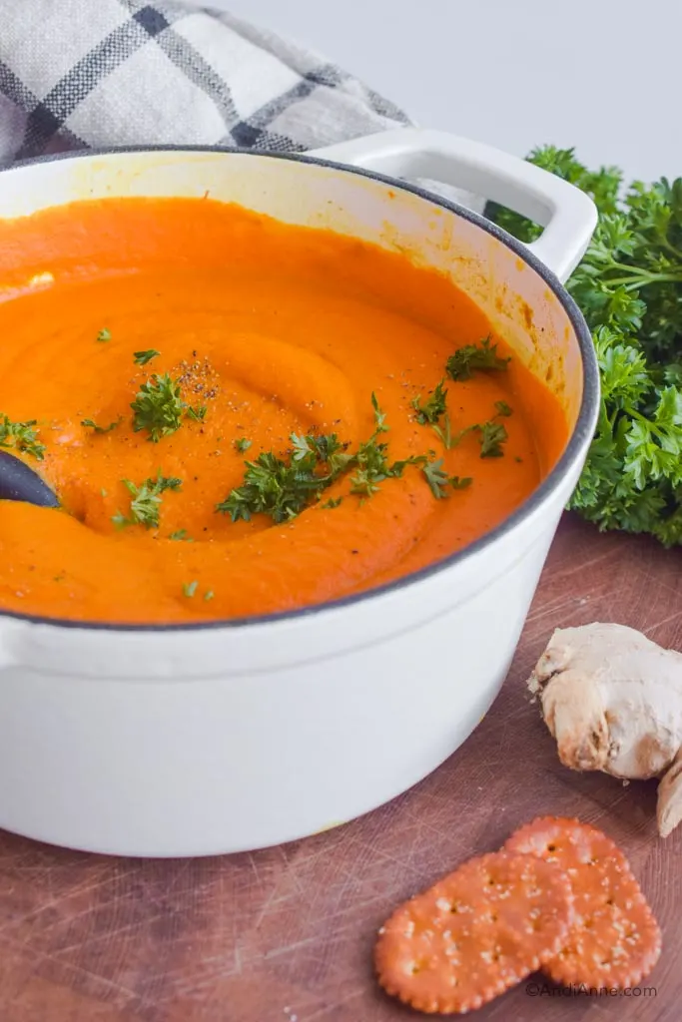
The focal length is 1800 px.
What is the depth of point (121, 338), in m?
0.61
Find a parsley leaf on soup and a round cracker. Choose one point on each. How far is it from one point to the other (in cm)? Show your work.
Parsley leaf on soup: at (145, 501), depth ≈ 52.3 cm
Round cracker: at (474, 933), depth ≈ 46.2 cm
Difference across the image ≈ 14.4 cm
Depth difference = 52.3 - 46.2 = 6.1 cm
Total distance = √(difference across the image² + depth difference²) = √(14.4² + 6.1²) = 15.6 cm
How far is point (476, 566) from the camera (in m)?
0.43
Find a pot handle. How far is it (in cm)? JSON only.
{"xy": [485, 183], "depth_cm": 60.1}
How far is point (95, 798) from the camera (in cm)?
45.7
